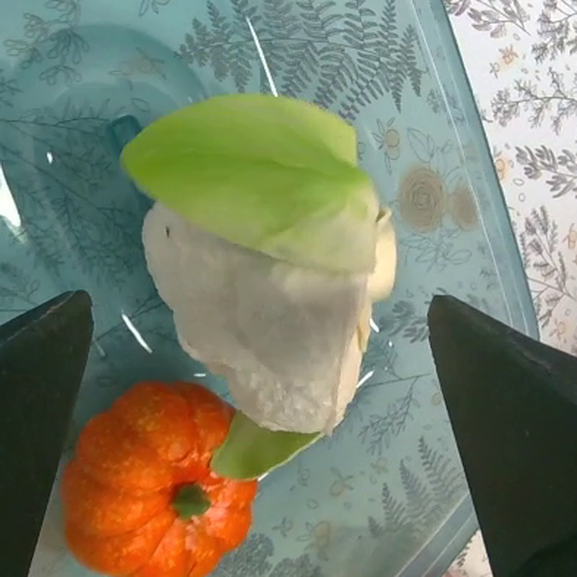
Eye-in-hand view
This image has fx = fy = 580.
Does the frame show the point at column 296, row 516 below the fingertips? yes
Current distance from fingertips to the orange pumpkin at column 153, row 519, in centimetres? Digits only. 11.1
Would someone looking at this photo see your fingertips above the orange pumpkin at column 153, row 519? yes
